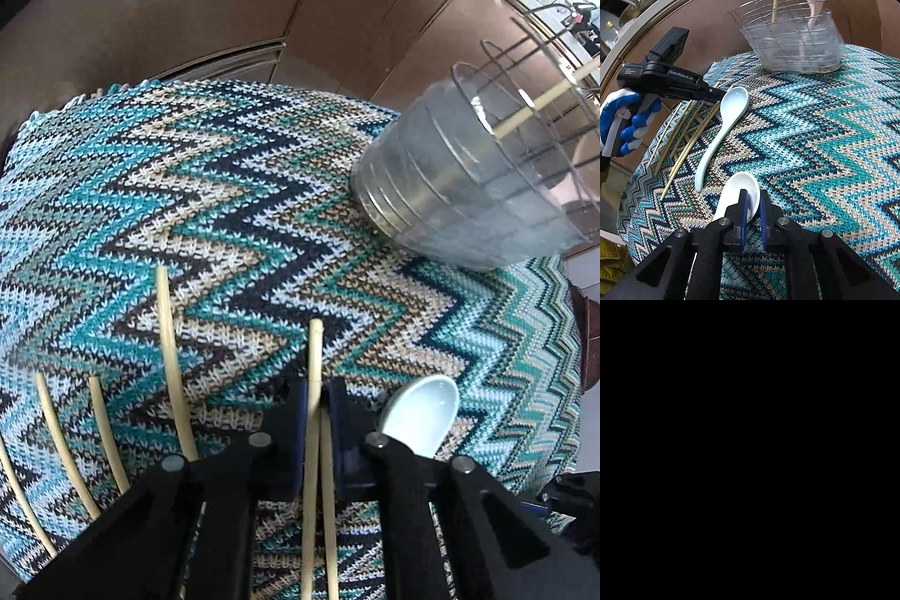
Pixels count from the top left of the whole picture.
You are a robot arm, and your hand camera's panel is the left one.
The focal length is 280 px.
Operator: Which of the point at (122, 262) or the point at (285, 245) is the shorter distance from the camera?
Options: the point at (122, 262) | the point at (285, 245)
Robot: the point at (122, 262)
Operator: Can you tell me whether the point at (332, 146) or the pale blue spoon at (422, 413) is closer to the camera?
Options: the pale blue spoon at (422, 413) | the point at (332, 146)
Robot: the pale blue spoon at (422, 413)
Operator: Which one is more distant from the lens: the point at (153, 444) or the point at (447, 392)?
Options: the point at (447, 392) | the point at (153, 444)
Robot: the point at (447, 392)
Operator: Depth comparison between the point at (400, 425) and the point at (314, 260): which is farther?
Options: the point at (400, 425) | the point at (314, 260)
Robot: the point at (314, 260)
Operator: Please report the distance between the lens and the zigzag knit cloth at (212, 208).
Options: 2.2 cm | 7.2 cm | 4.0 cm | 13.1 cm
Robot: 13.1 cm
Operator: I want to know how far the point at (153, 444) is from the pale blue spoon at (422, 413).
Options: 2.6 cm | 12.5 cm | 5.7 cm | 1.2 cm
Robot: 12.5 cm
